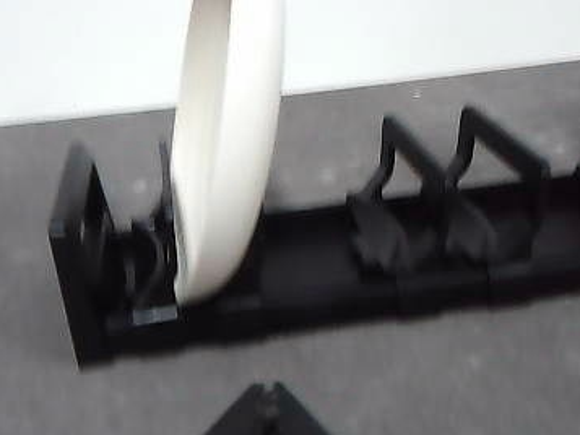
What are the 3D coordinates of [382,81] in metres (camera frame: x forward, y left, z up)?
(0.762, -0.094, 0.137)

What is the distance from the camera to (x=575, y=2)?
767 mm

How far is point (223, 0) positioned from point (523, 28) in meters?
0.462

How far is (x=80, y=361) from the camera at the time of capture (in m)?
0.354

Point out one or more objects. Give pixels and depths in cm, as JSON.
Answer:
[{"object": "plate rack", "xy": [416, 250], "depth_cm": 39.8}, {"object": "white plate", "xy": [229, 96], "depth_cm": 28.3}]

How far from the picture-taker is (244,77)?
0.282 meters

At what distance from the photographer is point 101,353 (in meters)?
0.355

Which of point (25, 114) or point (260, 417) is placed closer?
point (260, 417)

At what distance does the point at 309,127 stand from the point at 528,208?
30.2cm

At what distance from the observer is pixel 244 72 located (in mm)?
282

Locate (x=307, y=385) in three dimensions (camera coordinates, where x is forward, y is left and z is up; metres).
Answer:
(0.337, -0.008, -0.078)

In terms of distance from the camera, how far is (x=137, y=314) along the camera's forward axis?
360mm

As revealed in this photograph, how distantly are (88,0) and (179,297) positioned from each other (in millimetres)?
428

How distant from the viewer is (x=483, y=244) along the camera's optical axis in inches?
15.66

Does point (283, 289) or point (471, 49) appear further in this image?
point (471, 49)

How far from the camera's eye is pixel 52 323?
0.394 metres

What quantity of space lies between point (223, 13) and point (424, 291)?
18.4 centimetres

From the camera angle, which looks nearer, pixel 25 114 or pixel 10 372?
pixel 10 372
